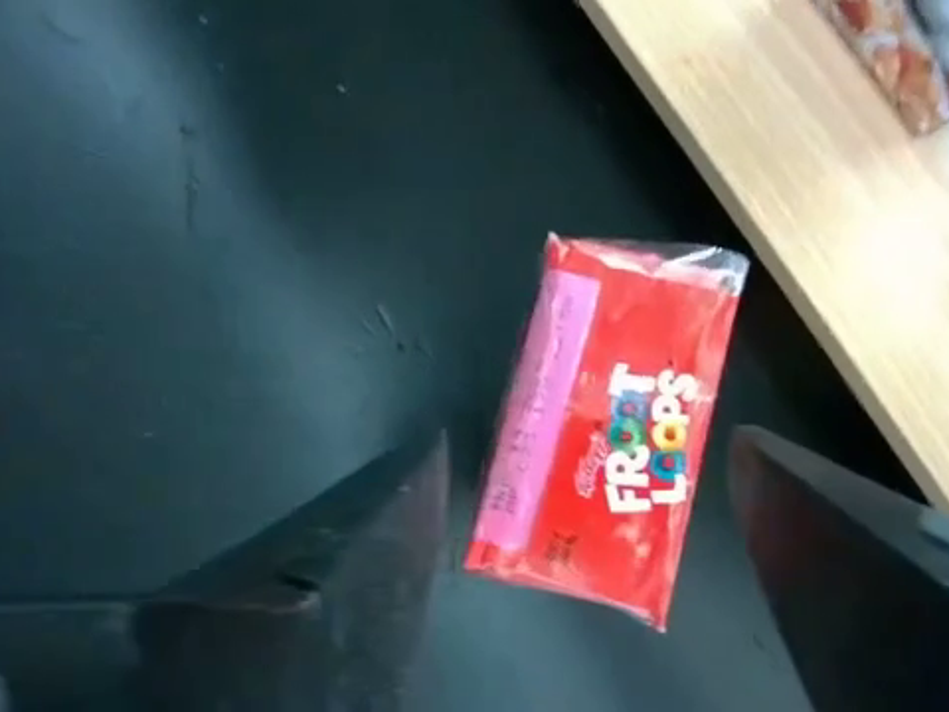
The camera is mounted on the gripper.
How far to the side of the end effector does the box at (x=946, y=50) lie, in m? right by 0.108
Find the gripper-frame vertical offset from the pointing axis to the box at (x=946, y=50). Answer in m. up by 0.073
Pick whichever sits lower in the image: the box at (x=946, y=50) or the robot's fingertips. the robot's fingertips
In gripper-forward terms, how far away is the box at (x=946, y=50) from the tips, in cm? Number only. 11.2
